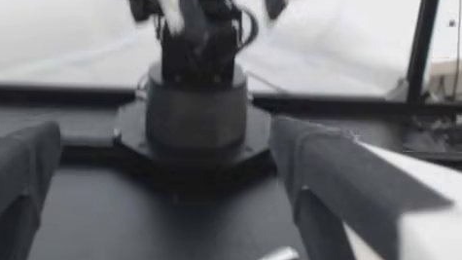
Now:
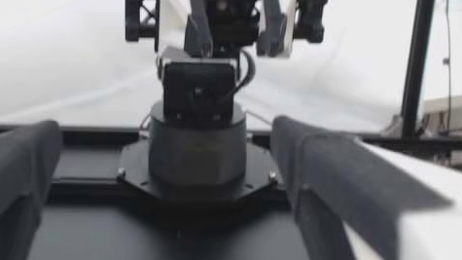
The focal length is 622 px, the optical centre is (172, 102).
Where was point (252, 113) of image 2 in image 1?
[253, 75]
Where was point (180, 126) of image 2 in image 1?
[179, 88]
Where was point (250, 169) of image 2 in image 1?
[250, 132]
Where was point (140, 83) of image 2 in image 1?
[138, 40]
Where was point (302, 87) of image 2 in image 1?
[304, 47]
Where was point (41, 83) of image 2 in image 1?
[34, 40]
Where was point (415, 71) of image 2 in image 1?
[423, 32]
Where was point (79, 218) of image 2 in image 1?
[72, 180]
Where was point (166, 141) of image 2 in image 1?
[164, 102]
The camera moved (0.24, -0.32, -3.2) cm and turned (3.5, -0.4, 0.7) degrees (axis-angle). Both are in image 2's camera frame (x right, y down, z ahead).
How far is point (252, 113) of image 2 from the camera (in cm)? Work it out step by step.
In image 1: (253, 75)
Lens distortion: small
Without the rotation = (253, 75) rotated by (-3.5, 0.4, -0.7) degrees = (257, 112)
Shift in x = 257 - 252 = 5 px, too small to triangulate
Estimated depth ≈ 103.5 cm
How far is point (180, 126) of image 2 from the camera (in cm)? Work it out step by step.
In image 1: (179, 88)
Lens distortion: small
Without the rotation = (179, 88) rotated by (-3.5, 0.4, -0.7) degrees = (183, 126)
Shift in x = 183 - 180 = 3 px, too small to triangulate
Estimated depth ≈ 72.8 cm
